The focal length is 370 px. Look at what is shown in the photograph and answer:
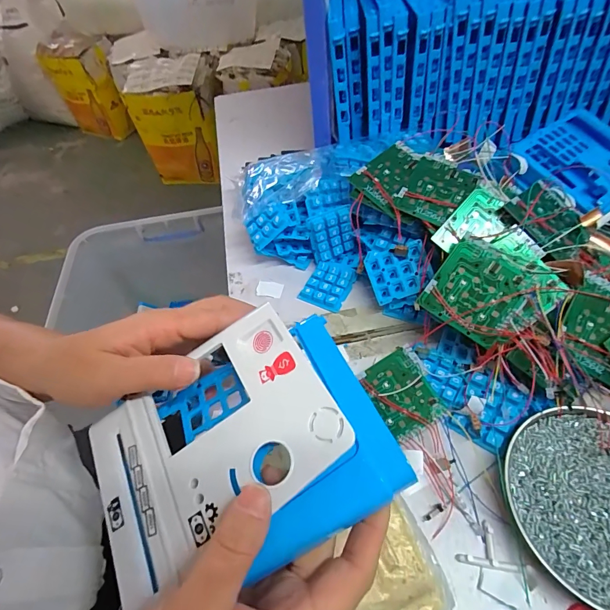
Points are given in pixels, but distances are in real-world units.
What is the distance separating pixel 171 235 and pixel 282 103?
0.50 meters

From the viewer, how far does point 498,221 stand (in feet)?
1.08

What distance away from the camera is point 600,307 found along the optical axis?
30.0 cm

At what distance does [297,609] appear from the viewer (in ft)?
0.53

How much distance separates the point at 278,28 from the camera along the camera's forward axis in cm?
163.8

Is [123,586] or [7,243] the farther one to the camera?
[7,243]

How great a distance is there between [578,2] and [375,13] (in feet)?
0.72

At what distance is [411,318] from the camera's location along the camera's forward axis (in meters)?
0.38

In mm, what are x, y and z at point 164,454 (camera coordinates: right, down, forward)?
(-81, 86, 213)

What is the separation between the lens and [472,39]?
428mm

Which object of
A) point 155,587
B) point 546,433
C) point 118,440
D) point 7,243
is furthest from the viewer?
point 7,243

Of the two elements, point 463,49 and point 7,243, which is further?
point 7,243

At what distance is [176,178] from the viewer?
1.69 m

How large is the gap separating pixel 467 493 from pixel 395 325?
15.9 cm

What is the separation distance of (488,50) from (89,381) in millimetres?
530

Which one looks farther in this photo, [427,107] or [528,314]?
[427,107]

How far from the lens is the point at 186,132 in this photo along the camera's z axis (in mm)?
1477

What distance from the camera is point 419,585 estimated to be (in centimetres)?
24.3

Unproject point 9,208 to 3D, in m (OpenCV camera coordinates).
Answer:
(-1.456, -0.474, 1.815)

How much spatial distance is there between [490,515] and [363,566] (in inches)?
6.31

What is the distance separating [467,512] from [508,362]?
0.411ft

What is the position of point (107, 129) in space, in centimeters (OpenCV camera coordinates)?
(-103.6, -92.0, 192.9)

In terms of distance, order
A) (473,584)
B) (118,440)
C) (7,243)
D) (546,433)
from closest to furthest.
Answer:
(118,440)
(473,584)
(546,433)
(7,243)
